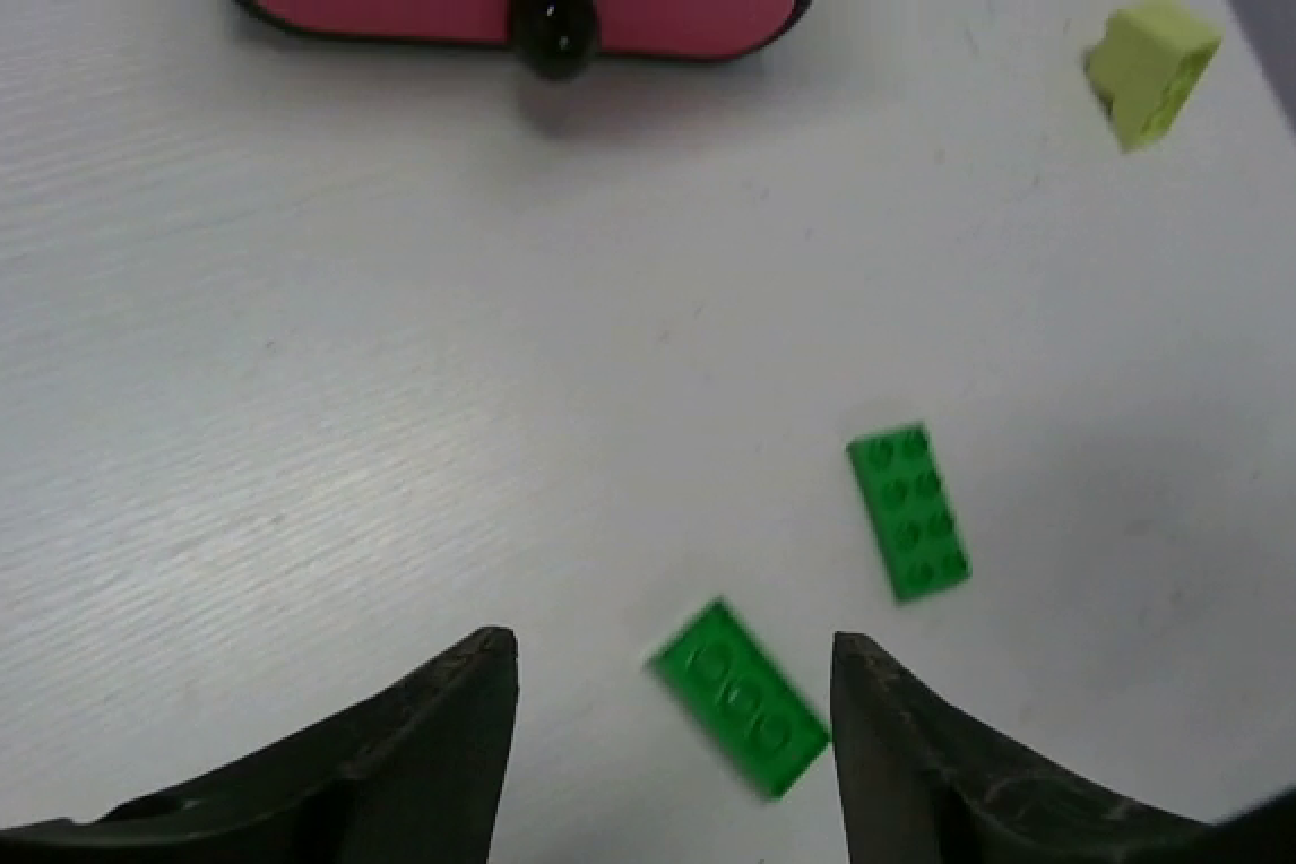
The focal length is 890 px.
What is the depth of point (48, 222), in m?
0.251
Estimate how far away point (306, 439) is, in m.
0.268
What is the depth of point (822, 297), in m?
0.345
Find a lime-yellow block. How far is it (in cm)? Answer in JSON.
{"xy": [1154, 55], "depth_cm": 39.1}
